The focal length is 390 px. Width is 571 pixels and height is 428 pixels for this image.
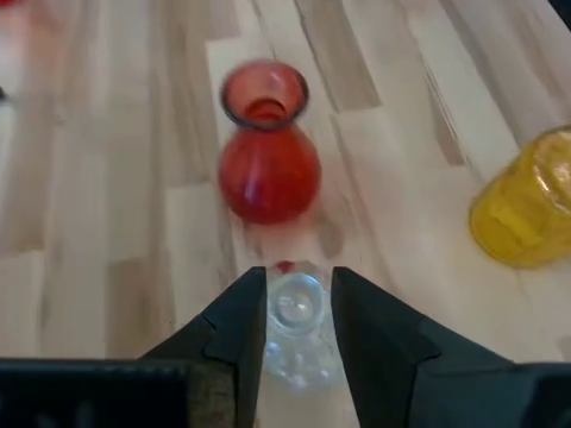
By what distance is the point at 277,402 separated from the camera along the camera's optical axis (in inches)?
8.72

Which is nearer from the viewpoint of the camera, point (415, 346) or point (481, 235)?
point (415, 346)

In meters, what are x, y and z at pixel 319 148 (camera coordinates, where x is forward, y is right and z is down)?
(0.297, 0.026, -0.050)

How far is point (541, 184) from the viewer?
7.90 inches

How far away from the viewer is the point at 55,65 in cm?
33.5

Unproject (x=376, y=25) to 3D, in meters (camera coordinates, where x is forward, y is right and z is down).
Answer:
(0.355, 0.083, -0.172)

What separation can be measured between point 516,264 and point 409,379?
0.752 ft

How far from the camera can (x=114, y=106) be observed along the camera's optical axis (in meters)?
0.315

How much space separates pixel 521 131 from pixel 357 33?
160 millimetres

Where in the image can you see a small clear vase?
(296, 312)

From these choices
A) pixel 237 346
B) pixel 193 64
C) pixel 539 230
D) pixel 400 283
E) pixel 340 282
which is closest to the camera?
pixel 237 346

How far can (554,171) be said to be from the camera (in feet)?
0.640

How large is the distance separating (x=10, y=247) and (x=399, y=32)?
1.187 feet

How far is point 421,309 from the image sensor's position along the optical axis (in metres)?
0.245

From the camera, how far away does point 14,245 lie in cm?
26.2

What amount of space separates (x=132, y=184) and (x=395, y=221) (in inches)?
7.58

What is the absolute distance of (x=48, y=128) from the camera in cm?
30.5

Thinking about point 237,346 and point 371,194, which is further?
point 371,194
